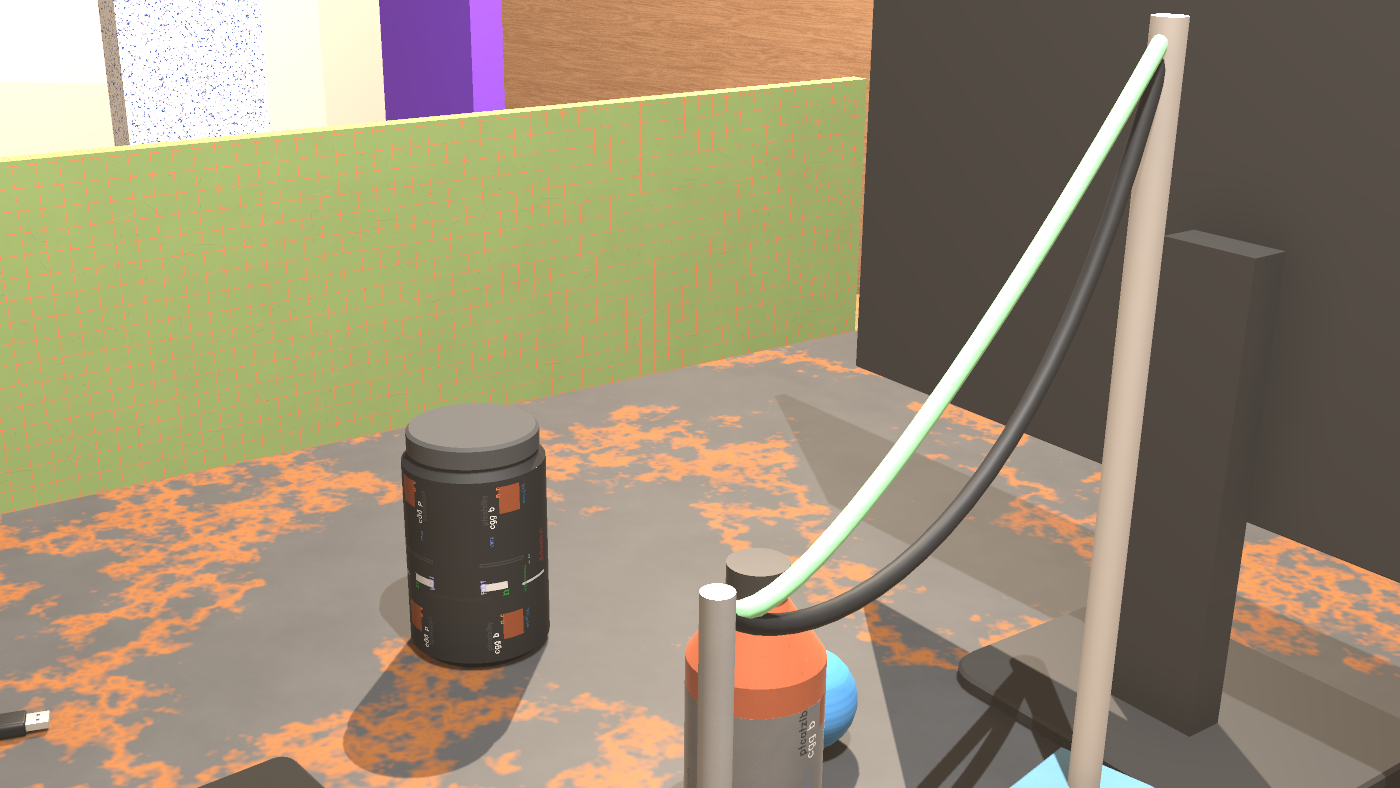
[request] How far from the jar seen at (476,533) is the USB stick seen at (22,723)?
[reply] 26.7 cm
[request] How far from the bottle seen at (766,692) is point (981,553)?
[reply] 42.1 cm
[request] How far from point (893,240) is point (1087,469)?
[reply] 33.6 cm
[request] How far from point (1335,127) is point (1153,212)?
[reply] 12.4 cm
[request] How far from point (370,513) is point (718,498)?
[reply] 26.0 cm
[request] For the bottle seen at (766,692) and the USB stick seen at (22,723), whose distance to the camera is larger?
[reply] the USB stick
[request] Depth of point (893,240) from the viewer?
[reply] 99.2 cm
